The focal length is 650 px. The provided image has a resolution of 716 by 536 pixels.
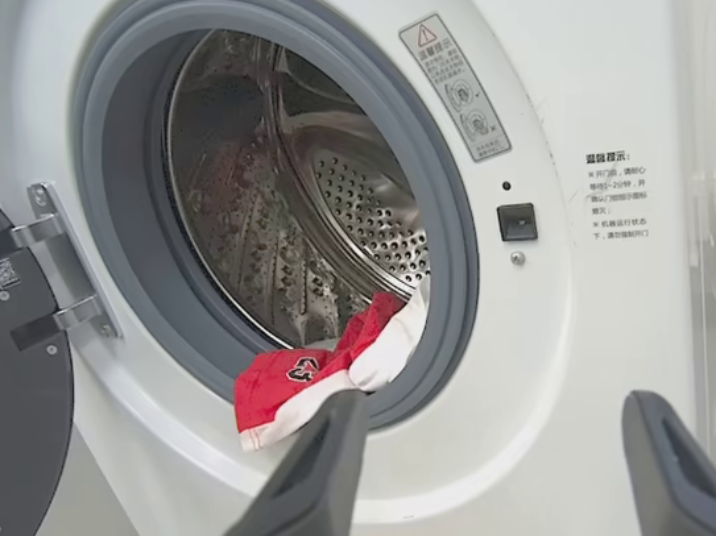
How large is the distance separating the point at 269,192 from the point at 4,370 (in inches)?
13.21

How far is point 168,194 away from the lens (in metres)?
0.57

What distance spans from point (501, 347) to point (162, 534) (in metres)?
0.45

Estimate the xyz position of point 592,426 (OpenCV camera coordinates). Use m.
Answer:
(0.136, 0.093, 0.356)

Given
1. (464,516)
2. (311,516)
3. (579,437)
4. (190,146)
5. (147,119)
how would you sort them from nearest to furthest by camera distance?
1. (311,516)
2. (579,437)
3. (464,516)
4. (147,119)
5. (190,146)

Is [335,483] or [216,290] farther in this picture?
[216,290]

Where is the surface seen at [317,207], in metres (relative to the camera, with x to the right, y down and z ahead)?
(-0.045, -0.069, 0.790)

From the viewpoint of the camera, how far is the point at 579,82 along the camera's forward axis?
288mm

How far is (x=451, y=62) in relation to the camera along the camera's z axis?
1.093 ft

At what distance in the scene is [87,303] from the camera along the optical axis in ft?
1.85

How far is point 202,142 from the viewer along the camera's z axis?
2.169ft

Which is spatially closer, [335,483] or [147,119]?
[335,483]

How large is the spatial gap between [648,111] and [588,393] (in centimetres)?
16.0

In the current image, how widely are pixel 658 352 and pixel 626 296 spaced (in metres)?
0.04

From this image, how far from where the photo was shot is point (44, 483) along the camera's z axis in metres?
0.54

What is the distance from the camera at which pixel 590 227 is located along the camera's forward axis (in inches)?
12.25

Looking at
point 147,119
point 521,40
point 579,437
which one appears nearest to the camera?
point 521,40

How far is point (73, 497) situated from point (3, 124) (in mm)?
751

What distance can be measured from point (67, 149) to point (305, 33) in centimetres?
23.6

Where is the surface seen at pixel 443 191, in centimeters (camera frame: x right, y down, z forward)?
(4.9, -4.2, 36.4)

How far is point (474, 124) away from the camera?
0.34 metres

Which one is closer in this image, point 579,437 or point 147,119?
point 579,437

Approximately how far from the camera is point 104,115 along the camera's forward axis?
1.581ft
